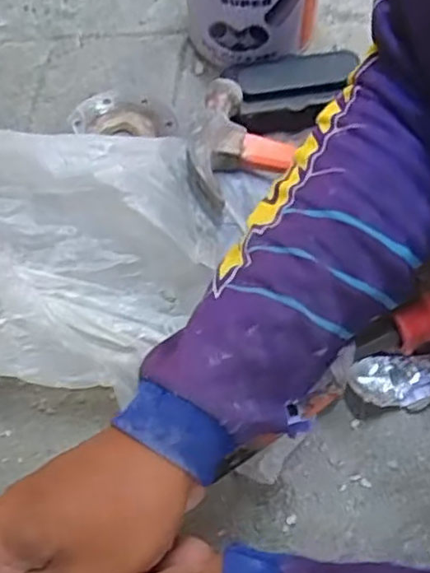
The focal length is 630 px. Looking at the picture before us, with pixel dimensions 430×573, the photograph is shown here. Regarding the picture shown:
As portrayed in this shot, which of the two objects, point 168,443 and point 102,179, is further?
point 102,179

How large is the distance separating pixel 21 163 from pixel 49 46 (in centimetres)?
16.3

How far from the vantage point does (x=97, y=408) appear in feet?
1.34

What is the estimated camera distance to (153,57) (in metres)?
0.53

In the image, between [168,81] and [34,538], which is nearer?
[34,538]

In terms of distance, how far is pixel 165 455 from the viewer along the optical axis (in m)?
0.26

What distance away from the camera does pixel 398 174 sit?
320 mm

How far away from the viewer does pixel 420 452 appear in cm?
39.6

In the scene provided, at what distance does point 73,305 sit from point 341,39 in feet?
0.97

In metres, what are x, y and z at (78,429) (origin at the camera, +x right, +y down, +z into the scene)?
(-0.091, 0.095, 0.404)

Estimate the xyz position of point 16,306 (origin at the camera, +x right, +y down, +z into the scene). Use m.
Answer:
(-0.117, 0.013, 0.365)

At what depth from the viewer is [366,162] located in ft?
1.05

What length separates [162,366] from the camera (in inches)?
11.04

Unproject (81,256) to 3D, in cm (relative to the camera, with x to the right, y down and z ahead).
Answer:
(-8.9, -1.8, 41.8)

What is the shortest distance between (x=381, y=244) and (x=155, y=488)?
0.16m

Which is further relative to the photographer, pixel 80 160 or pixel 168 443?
pixel 80 160

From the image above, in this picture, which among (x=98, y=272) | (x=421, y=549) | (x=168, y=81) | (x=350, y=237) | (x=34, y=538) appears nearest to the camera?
(x=34, y=538)

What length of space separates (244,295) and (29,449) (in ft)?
0.65

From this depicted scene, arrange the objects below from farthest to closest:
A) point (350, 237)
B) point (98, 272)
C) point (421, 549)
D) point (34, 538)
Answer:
point (98, 272)
point (421, 549)
point (350, 237)
point (34, 538)

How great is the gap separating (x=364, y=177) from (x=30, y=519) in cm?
22.1

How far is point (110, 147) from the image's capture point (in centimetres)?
43.8

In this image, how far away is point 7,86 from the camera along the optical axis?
1.683 ft

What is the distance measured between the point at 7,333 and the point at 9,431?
0.08 meters
